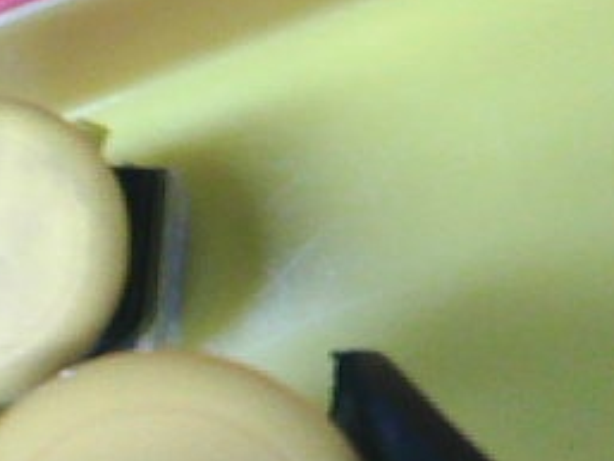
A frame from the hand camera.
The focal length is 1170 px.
Along the camera's viewing axis, the surface at (65, 204) is 140 mm out.
In the real scene, the surface at (359, 330) and the surface at (321, 180) are separated by 28 mm, point to point.
The estimated depth of the surface at (321, 180) from the camera is 219 mm.
